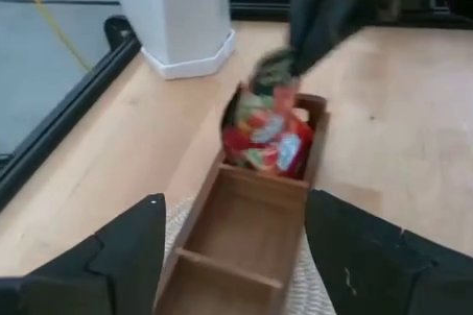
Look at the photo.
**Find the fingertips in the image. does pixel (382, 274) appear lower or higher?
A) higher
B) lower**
B

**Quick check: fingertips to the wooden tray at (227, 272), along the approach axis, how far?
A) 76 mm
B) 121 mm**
A

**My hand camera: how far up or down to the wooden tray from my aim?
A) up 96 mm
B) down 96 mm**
B

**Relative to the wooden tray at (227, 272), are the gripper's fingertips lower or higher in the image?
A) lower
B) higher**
B

